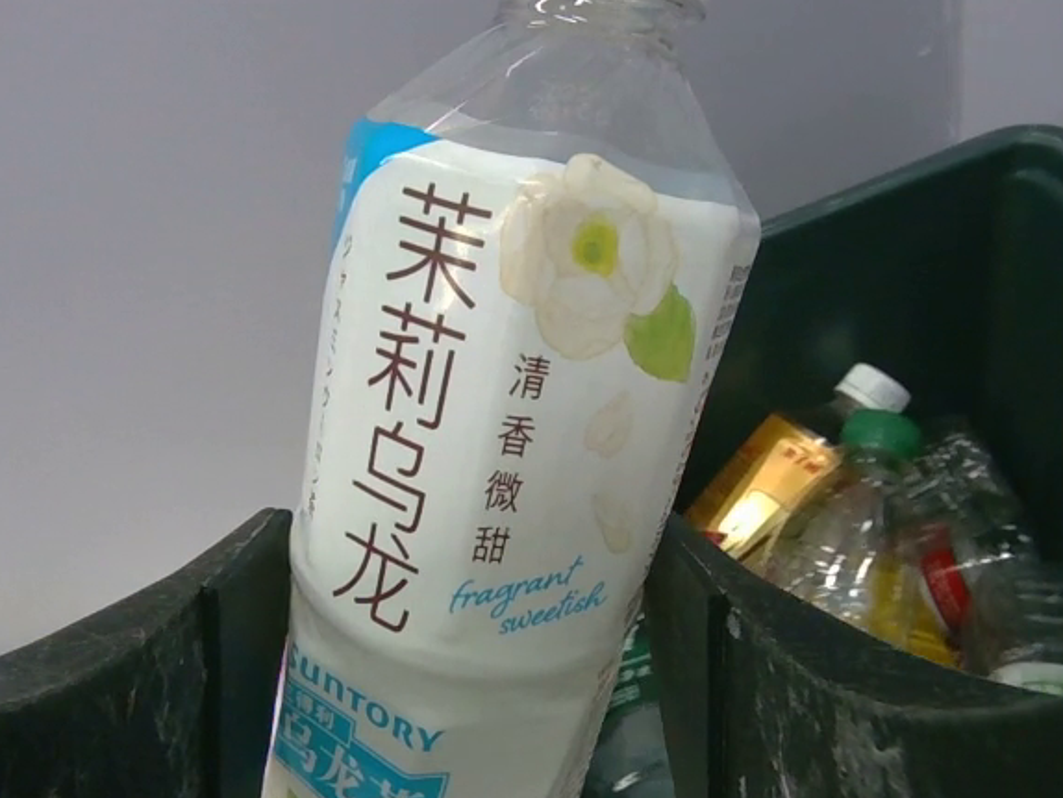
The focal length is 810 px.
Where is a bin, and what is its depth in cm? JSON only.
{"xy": [1002, 271], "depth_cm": 36.6}
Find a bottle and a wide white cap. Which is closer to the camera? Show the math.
Bottle: pixel (549, 224), depth ~ 8.8 cm
Wide white cap: pixel (865, 386), depth ~ 38.4 cm
Depths: 8.8 < 38.4
Answer: bottle
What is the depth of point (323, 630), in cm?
11.6
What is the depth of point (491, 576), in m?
0.104
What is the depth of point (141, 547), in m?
0.645
